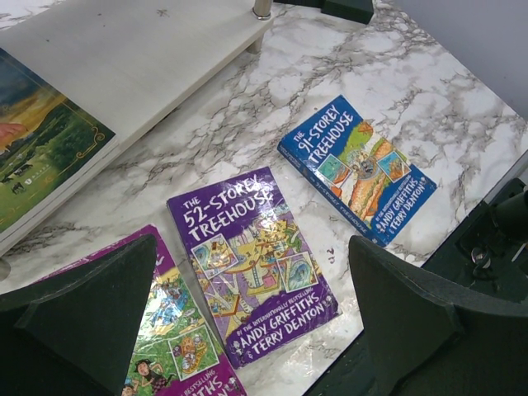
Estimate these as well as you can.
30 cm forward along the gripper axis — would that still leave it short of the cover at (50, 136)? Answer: nope
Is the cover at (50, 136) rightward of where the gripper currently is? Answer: nope
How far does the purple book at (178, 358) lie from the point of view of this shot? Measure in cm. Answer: 30.1
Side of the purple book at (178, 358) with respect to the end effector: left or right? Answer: left
